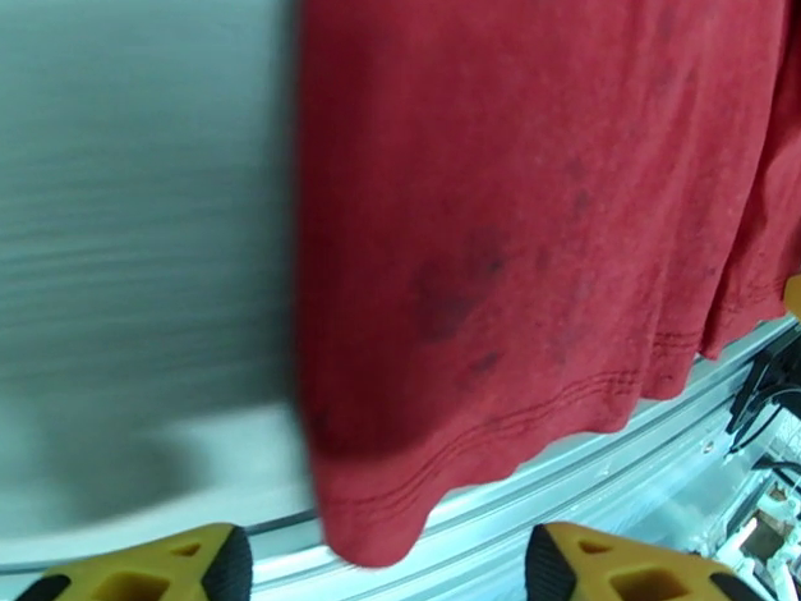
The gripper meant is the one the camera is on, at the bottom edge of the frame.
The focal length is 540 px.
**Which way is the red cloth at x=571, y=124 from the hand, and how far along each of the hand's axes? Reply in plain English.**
The fingertips need to go 3.7cm right, 7.1cm up and 4.1cm forward.

